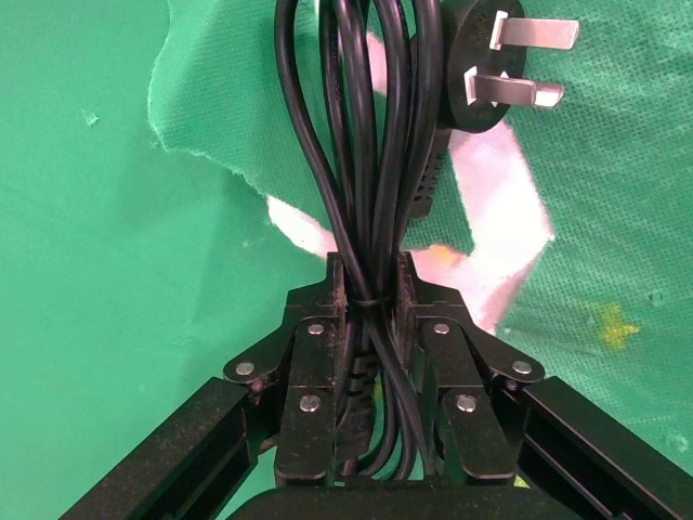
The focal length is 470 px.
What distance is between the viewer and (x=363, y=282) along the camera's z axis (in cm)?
15.0

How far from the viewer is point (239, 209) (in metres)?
0.191

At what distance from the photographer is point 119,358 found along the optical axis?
242 mm

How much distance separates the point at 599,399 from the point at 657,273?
5.0 centimetres

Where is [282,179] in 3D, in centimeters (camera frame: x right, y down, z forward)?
(-2.3, -2.9, 16.8)

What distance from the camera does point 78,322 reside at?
0.800 feet

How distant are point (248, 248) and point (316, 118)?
0.066 metres

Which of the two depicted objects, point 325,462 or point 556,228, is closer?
point 325,462

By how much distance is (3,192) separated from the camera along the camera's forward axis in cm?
23.4

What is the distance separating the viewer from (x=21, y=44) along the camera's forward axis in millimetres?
204

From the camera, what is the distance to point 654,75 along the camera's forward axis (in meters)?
0.134

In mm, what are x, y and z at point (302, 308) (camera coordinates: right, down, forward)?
(-13, 14, 135)

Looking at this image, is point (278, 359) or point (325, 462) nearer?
point (325, 462)

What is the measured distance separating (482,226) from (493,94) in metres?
0.048

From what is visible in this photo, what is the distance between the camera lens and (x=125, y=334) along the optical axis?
235 millimetres

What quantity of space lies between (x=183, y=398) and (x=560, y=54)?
8.59 inches

